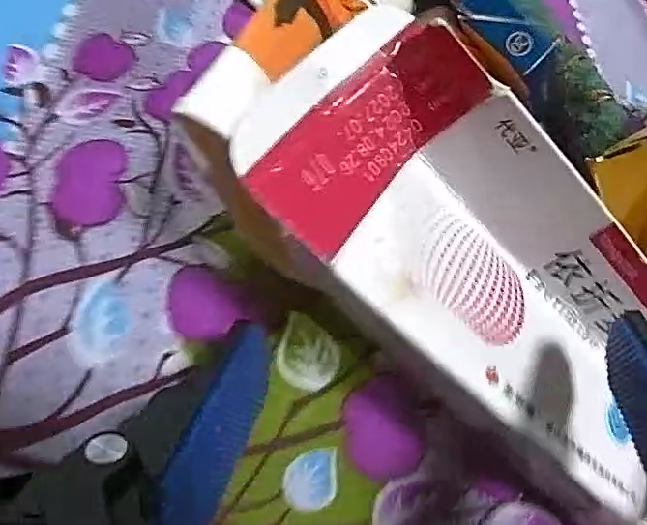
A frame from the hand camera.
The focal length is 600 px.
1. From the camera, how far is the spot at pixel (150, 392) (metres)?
0.126 metres
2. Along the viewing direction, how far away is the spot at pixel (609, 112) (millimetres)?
158 millimetres
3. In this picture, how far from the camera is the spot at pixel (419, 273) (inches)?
4.5 inches
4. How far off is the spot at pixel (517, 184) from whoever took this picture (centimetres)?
11.9 centimetres
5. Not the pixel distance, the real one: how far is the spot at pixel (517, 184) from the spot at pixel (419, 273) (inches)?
1.1 inches
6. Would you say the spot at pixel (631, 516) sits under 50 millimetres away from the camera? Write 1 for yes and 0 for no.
0
